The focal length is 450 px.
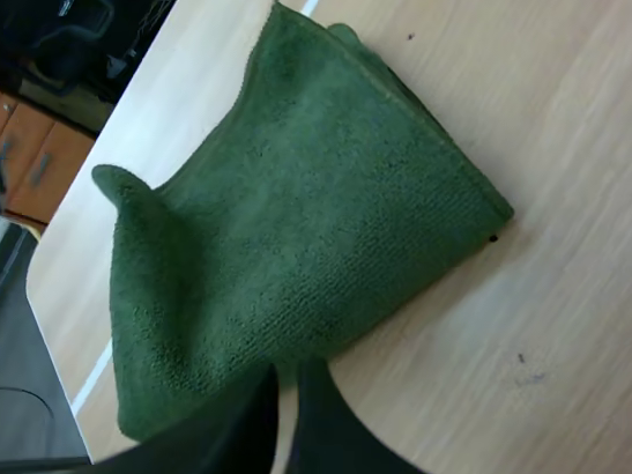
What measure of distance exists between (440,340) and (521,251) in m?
0.047

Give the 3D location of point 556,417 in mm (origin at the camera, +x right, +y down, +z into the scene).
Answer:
(81, 61, 143)

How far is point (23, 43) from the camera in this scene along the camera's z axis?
1561 millimetres

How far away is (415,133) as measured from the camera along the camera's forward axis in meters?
0.169

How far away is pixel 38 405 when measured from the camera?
1890 millimetres

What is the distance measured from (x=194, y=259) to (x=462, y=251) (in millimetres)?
140

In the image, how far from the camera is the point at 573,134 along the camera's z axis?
170mm

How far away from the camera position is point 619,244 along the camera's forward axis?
5.81 inches

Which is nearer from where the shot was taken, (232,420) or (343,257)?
(232,420)

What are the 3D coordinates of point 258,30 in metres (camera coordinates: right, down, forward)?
(-0.043, -0.155, 0.345)

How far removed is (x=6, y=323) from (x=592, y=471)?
112.78 inches

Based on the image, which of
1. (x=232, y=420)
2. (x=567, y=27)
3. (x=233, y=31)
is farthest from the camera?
(x=233, y=31)

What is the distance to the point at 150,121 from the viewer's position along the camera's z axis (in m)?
0.412

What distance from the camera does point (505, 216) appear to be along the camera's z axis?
0.159 meters

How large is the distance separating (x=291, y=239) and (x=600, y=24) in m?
0.155

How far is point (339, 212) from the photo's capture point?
0.186m

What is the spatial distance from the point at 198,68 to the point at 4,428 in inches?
90.98

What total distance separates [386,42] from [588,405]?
0.206m

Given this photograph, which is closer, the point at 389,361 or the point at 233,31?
the point at 389,361

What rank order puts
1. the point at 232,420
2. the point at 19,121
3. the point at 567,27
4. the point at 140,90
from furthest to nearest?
the point at 19,121, the point at 140,90, the point at 567,27, the point at 232,420

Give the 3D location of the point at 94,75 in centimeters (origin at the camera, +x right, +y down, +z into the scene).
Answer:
(-95.6, -69.6, 200.6)

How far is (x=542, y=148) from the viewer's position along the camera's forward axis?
0.176 meters

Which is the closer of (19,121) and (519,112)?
(519,112)
